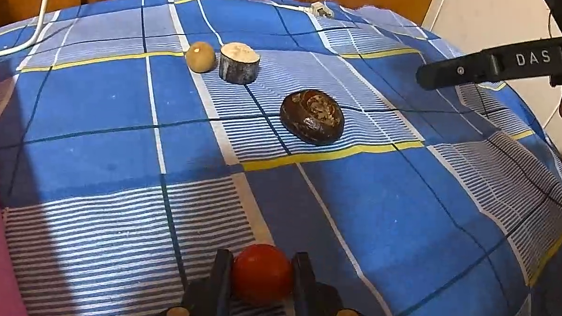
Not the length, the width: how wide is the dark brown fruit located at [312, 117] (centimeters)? 4.6 cm
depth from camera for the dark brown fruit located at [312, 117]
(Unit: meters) 0.182 m
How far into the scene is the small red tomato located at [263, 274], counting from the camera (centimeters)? 10.6 cm
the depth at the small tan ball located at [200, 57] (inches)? 8.7 in
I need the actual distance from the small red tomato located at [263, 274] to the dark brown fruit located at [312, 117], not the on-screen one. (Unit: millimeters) 113 mm
